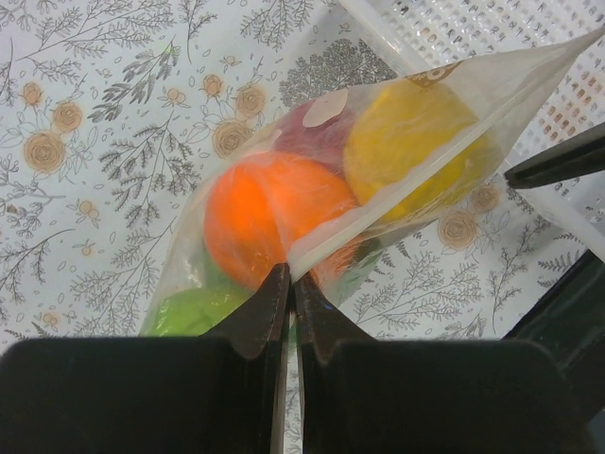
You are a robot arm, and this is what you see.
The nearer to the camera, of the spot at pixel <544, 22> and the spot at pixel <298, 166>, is the spot at pixel <298, 166>.
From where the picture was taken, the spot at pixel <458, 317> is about 372 mm away.
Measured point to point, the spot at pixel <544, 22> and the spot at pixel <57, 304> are 549 mm apart.
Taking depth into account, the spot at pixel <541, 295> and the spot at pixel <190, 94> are 403 mm apart.
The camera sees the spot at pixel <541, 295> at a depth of 373 mm.
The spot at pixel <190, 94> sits 354 mm from the camera.
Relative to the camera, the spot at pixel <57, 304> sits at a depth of 362 mm.
